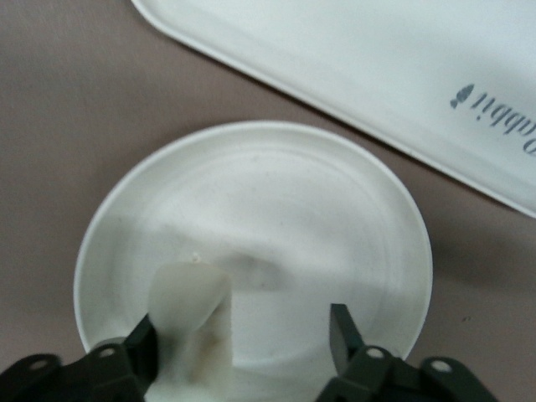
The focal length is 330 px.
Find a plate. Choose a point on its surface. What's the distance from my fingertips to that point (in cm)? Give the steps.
Where the fingertips would meet: pixel (250, 327), depth ≈ 16.4 cm
Plate: pixel (283, 204), depth ≈ 18.8 cm
Forward = object depth - fingertip depth = 18.8 - 16.4 = 2.4 cm
Right of the fingertips ≈ 1.8 cm
Down from the fingertips ≈ -6.2 cm
Total distance = √(forward² + right² + down²) = √(2.4² + 1.8² + (-6.2)²) = 6.9 cm
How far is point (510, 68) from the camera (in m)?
0.187
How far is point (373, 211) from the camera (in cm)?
19.0
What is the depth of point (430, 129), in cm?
19.0
